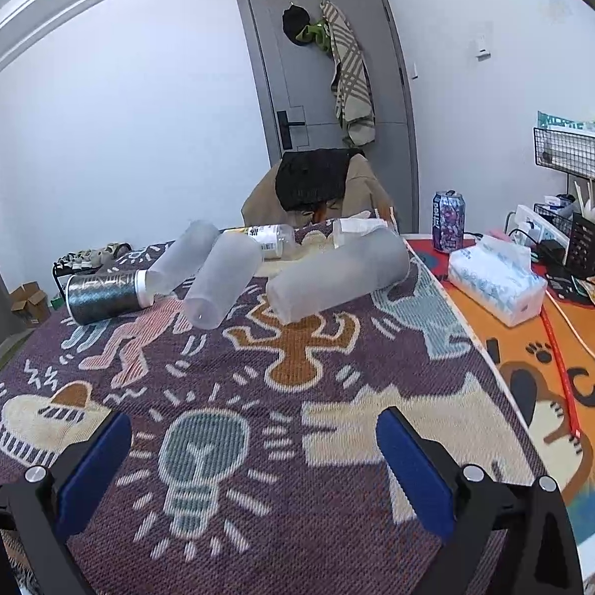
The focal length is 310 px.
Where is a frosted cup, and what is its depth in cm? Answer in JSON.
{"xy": [233, 261], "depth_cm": 43.8}
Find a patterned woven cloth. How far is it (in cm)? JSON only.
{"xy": [256, 505], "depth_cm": 19.7}
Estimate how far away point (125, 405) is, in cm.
30.1
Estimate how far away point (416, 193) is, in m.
1.611
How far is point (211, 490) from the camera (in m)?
0.213
